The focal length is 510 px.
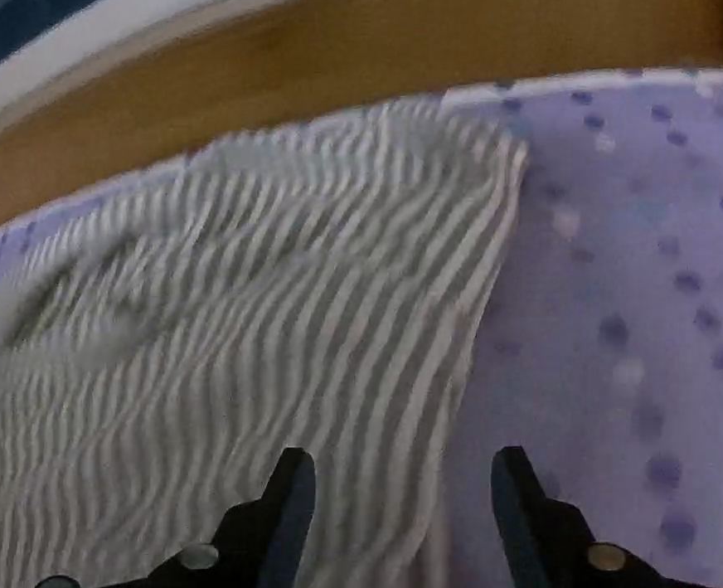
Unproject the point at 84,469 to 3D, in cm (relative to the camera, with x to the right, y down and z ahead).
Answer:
(-11.4, 6.9, 17.5)

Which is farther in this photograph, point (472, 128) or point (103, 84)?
point (103, 84)

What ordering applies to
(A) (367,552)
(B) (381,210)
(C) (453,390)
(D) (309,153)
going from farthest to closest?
(D) (309,153) > (B) (381,210) > (C) (453,390) > (A) (367,552)

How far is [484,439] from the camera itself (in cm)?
15.6

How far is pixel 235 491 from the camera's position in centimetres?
15.8

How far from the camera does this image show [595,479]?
0.451 feet

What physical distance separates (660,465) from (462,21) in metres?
0.262

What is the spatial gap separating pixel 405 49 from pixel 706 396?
252mm

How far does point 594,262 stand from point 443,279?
6.4 centimetres

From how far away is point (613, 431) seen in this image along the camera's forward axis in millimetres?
146

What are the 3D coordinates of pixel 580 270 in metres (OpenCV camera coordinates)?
(0.087, -0.010, 0.190)

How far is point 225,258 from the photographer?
0.760ft

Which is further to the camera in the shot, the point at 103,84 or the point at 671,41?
the point at 103,84

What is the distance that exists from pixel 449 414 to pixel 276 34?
25.2cm

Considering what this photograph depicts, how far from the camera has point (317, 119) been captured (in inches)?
12.47

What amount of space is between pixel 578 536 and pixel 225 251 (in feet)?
0.648

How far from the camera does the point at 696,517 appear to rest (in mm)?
118

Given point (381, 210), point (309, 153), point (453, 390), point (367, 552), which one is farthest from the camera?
point (309, 153)

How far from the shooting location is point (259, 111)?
1.045 feet

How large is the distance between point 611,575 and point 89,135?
0.399 meters

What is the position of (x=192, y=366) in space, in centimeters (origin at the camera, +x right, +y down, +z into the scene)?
(-6.8, 2.8, 19.5)

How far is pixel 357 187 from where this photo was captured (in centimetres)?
24.2
